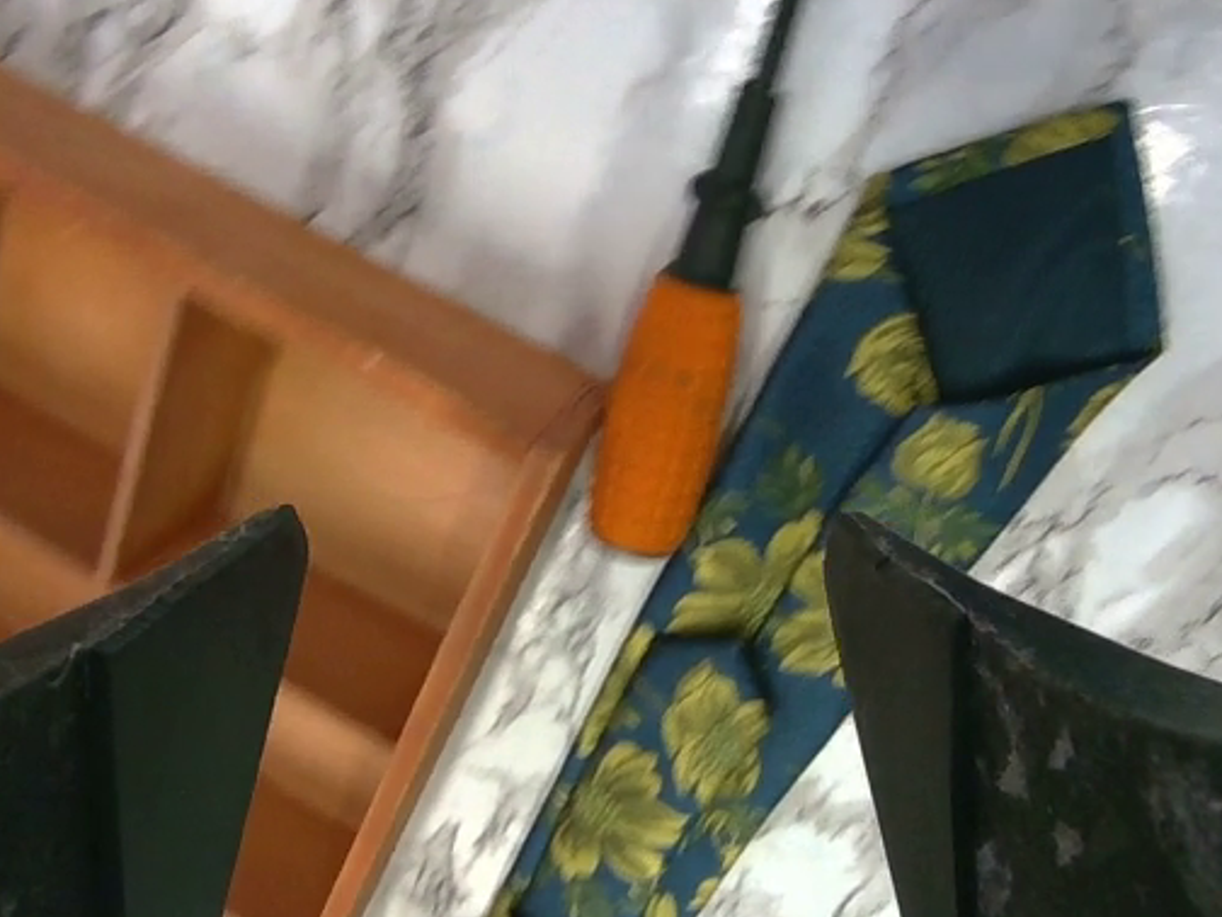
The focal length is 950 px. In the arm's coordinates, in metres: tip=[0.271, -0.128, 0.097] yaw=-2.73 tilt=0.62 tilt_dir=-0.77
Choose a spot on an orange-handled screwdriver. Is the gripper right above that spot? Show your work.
Orange-handled screwdriver: pixel (667, 403)
Going straight down, the gripper lands at: (645, 422)
Gap right in the picture: about 0.004 m
Gap up in the picture: about 0.005 m
Picture right, in the arm's axes = (cos(yaw), sin(yaw)) = (cos(-2.73), sin(-2.73)) = (-0.916, -0.400)
Picture up, in the arm's axes = (-sin(yaw), cos(yaw)) = (0.400, -0.916)
Move = gap right * picture right + gap up * picture up = 0.004 * (-0.916, -0.400) + 0.005 * (0.400, -0.916) = (-0.002, -0.006) m
Target = tip + move = (0.271, -0.128) + (-0.002, -0.006) = (0.269, -0.134) m
Distance to move = sqrt((-0.002)^2 + (-0.006)^2) = 0.006 m
Lined up (within 0.02 m)? 0.006 < 0.02, so yes
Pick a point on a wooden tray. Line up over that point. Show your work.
Wooden tray: pixel (90, 357)
Going straight down, the gripper lands at: (645, 422)
Gap right in the picture: about -0.160 m
Gap up in the picture: about 0.002 m
Picture right, in the arm's axes = (cos(yaw), sin(yaw)) = (cos(-2.73), sin(-2.73)) = (-0.916, -0.400)
Picture up, in the arm's axes = (-sin(yaw), cos(yaw)) = (0.400, -0.916)
Move = gap right * picture right + gap up * picture up = -0.160 * (-0.916, -0.400) + 0.002 * (0.400, -0.916) = (0.147, 0.062) m
Target = tip + move = (0.271, -0.128) + (0.147, 0.062) = (0.418, -0.066) m
Distance to move = sqrt(0.147^2 + 0.062^2) = 0.160 m
Lined up before moving (within 0.02 m)? 0.160 >= 0.02, so no
